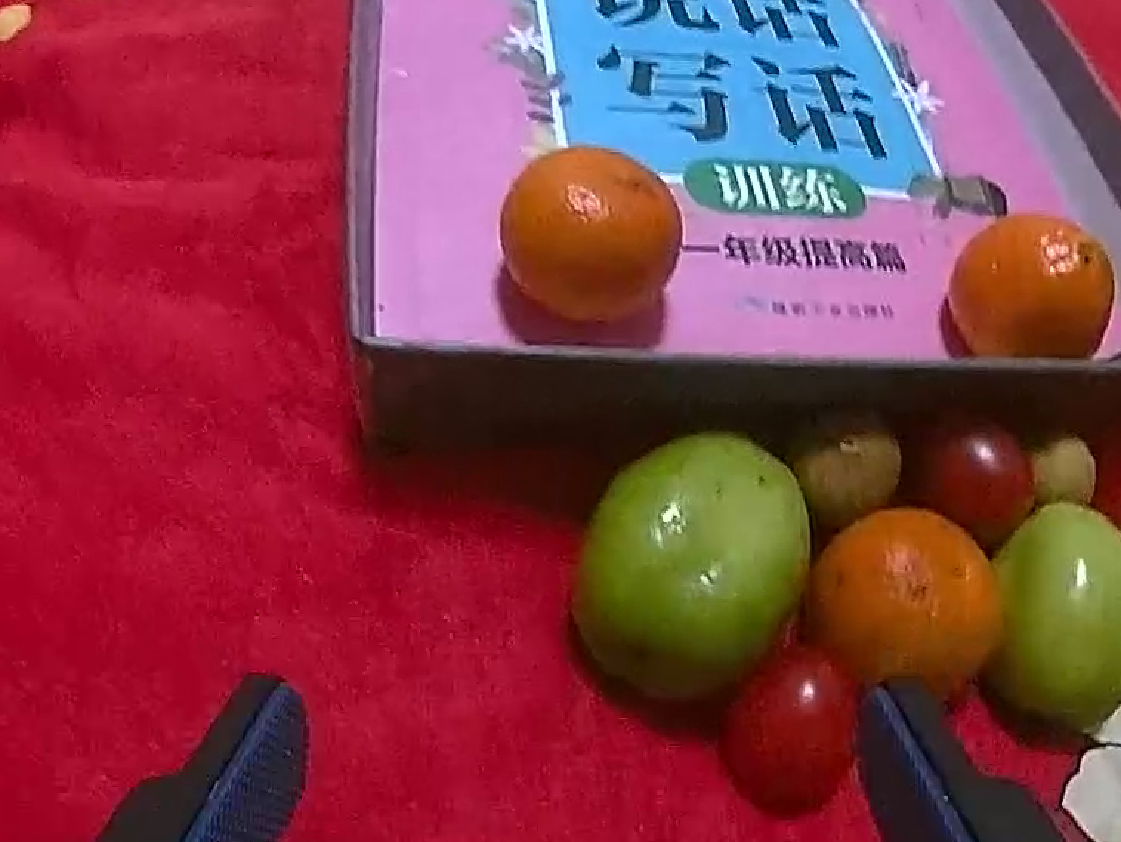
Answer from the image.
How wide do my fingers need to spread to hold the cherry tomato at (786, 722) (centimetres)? Edge to edge, the cherry tomato at (786, 722) spans 3.0 centimeters.
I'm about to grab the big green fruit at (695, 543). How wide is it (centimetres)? The width across the big green fruit at (695, 543) works out to 4.1 centimeters.
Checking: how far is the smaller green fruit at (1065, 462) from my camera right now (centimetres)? By my estimate, the smaller green fruit at (1065, 462) is 20.0 centimeters from the camera.
